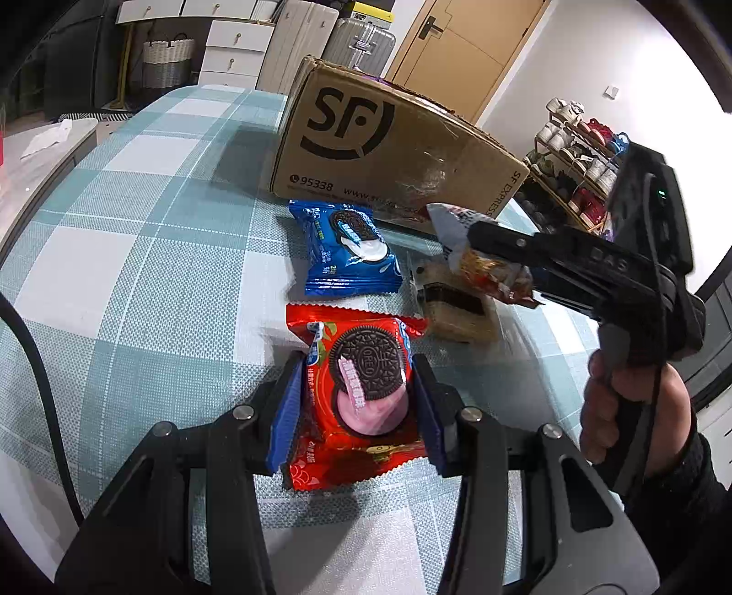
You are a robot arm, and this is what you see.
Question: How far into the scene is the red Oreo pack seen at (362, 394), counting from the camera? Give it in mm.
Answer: 98 mm

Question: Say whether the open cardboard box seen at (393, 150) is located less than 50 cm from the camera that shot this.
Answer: yes

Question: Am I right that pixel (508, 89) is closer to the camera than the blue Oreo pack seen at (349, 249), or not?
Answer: no

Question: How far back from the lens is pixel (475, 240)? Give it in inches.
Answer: 7.9 in

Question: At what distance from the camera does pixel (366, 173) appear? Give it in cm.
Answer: 22.4 cm

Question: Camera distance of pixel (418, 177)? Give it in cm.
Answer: 23.4 cm

